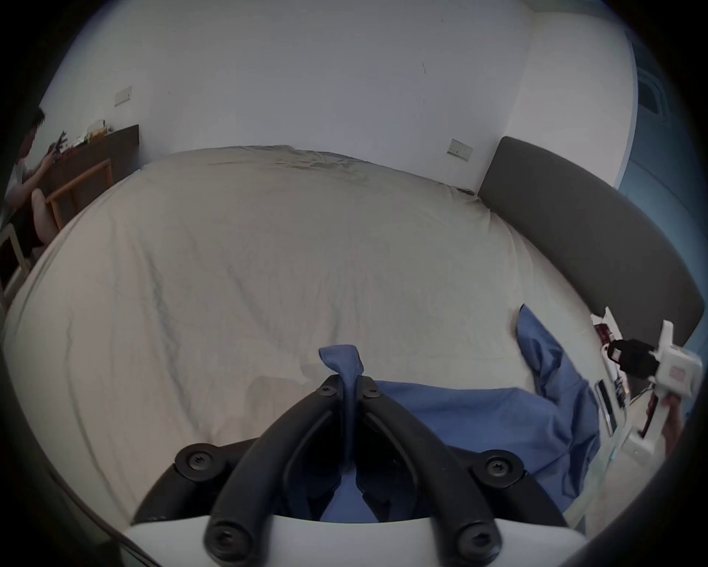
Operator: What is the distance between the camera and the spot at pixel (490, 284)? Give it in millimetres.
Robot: about 391 mm
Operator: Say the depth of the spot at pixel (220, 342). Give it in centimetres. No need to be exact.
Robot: about 18 cm
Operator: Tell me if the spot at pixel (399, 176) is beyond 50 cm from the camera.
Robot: yes
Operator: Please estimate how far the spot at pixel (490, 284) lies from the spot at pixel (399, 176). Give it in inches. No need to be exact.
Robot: about 30 in
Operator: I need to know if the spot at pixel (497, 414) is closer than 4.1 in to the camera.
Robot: no
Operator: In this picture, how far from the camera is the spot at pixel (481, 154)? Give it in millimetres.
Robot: about 1036 mm
